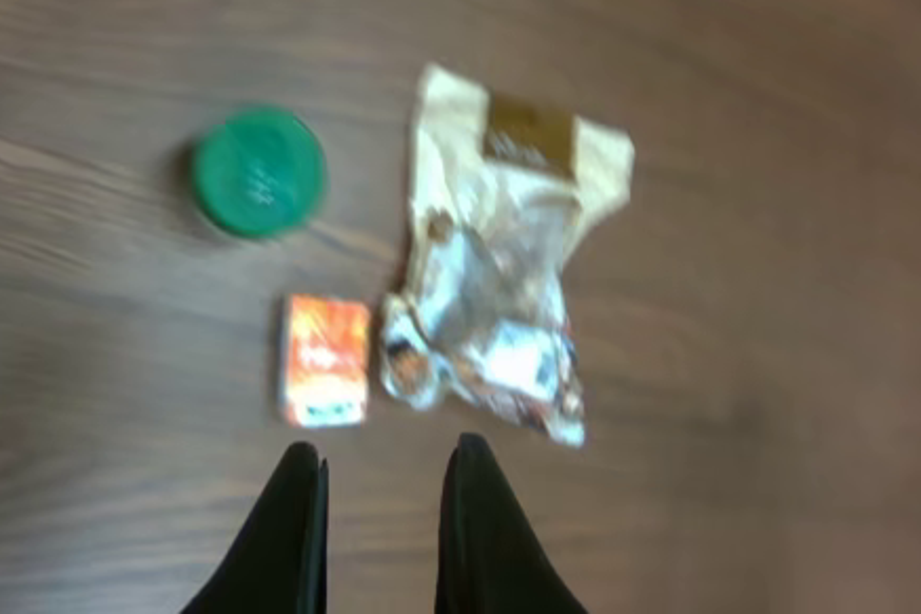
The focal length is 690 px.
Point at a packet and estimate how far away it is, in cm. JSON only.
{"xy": [521, 171], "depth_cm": 45.1}
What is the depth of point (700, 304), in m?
0.542
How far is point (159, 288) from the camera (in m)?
0.399
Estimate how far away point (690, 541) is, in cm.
52.6
